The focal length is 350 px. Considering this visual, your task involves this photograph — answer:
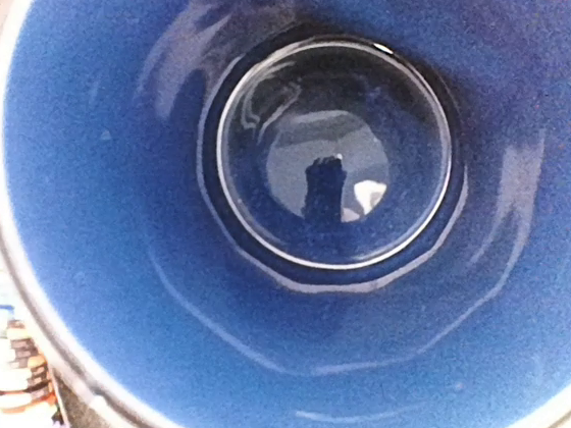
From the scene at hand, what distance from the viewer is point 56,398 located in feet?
0.321

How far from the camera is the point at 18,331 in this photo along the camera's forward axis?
0.295ft

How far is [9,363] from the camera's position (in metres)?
0.084

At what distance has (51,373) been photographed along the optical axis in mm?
98
